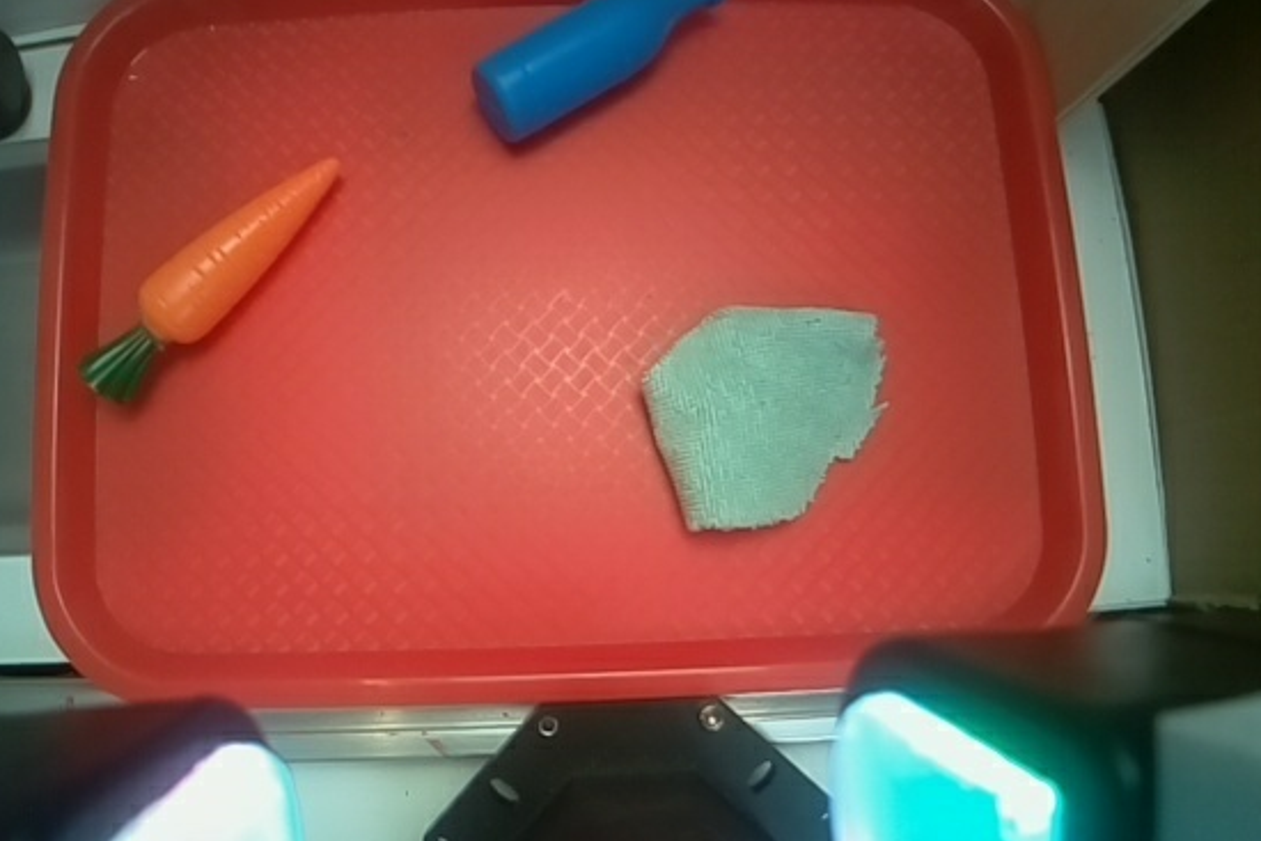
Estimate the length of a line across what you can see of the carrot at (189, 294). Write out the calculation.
Physical size ~ 12.3 cm
Opposite edges: (93, 391), (323, 161)
Apparent size = sqrt((323 - 93)**2 + (391 - 161)**2) = 325 px
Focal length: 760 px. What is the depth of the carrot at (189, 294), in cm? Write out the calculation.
Depth = focal length * physical size / apparent size = 760 * 12.3 / 325 = 28.8 cm
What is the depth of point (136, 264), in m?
0.293
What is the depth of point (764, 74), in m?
0.305
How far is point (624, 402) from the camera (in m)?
0.293
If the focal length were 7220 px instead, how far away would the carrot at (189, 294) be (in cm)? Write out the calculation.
Depth = focal length * physical size / apparent size = 7220 * 12.3 / 325 = 273.2 cm
